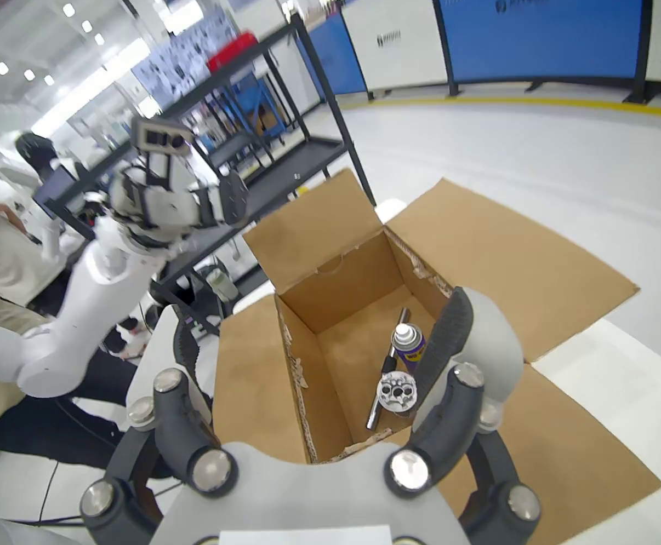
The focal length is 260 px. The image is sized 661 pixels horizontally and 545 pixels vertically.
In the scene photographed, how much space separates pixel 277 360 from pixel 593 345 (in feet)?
1.432

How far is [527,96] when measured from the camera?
6.277 feet

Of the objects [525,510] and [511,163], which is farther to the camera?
[511,163]

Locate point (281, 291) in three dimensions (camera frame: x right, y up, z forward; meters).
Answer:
(-0.095, -0.043, 0.487)

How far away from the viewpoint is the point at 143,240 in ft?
1.132

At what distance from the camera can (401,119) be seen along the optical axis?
261.0 centimetres

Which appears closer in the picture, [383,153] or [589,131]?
[589,131]

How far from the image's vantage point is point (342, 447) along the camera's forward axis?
0.355m

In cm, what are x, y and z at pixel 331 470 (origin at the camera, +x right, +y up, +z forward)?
(0.0, -4.6, 5.9)

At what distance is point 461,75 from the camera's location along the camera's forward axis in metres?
2.218

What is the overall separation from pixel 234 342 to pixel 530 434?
1.276 ft

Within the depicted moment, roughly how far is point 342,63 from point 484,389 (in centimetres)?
394.3

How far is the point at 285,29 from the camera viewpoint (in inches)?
26.11

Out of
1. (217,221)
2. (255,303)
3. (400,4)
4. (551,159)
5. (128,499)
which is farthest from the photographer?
(400,4)

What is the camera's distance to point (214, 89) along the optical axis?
2.163ft

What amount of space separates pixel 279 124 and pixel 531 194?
11.347 feet

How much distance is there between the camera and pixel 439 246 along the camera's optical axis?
368 millimetres

